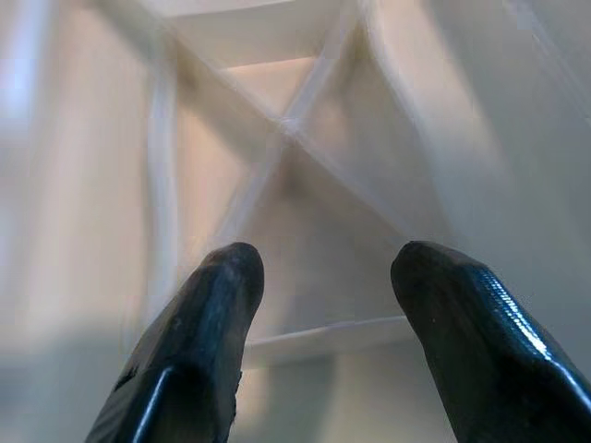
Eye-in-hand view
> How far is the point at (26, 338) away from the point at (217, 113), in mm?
100 millimetres
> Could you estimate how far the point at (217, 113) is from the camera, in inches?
5.8 inches
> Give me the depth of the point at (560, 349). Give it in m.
0.062 metres
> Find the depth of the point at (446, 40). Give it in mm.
176 millimetres
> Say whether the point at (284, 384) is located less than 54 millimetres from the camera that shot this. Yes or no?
No
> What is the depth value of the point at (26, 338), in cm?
11.3 centimetres
